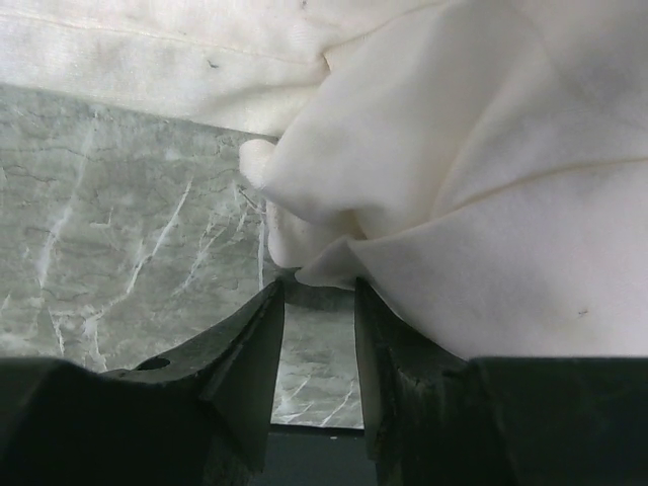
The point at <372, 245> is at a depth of 101 millimeters.
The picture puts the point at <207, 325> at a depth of 160 millimeters.
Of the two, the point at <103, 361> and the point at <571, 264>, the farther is the point at <103, 361>.
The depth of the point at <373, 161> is 92 millimeters.
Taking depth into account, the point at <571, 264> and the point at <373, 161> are 48 millimeters apart.
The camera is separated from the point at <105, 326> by 158 millimeters.
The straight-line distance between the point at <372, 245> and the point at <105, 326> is 121 millimeters.
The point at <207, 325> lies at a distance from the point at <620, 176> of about 143 millimeters.
